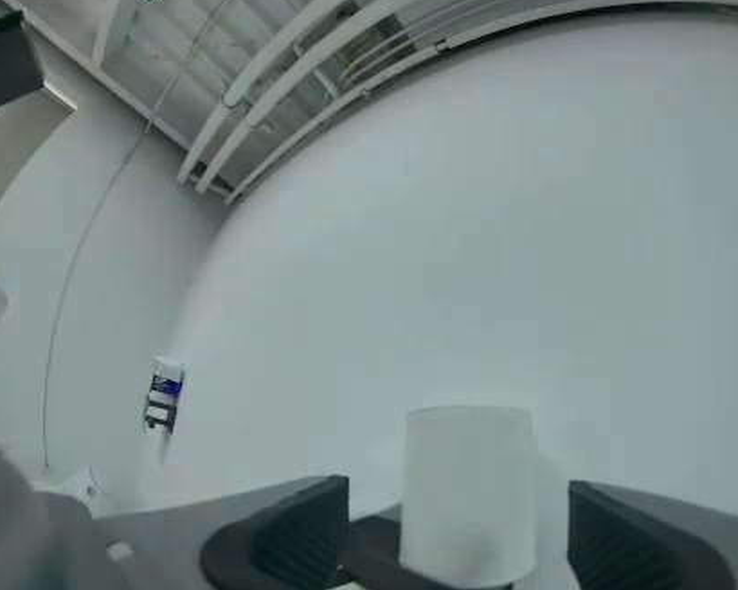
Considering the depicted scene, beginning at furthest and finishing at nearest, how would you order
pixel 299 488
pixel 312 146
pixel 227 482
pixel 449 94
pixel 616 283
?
pixel 312 146 → pixel 449 94 → pixel 227 482 → pixel 616 283 → pixel 299 488

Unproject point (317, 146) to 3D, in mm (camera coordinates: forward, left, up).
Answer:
(1218, 250, 659)

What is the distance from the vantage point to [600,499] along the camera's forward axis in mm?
42

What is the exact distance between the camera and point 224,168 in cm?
209.7

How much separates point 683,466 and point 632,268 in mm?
173

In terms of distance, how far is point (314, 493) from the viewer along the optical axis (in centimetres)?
7.0

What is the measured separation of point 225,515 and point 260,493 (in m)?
0.01

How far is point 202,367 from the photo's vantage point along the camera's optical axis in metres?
0.81

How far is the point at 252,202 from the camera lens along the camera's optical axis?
156.2cm

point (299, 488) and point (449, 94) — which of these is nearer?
point (299, 488)

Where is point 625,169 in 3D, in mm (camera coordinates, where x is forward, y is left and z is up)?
(218, -278, 165)

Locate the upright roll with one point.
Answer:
[472,490]

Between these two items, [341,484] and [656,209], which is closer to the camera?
[341,484]

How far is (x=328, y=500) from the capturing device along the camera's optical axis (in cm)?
7.3

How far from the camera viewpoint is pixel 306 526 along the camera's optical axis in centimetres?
6.4

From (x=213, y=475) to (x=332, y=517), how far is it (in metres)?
0.62

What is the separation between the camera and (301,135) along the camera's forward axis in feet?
4.88

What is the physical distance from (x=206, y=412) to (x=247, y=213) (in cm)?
112.3
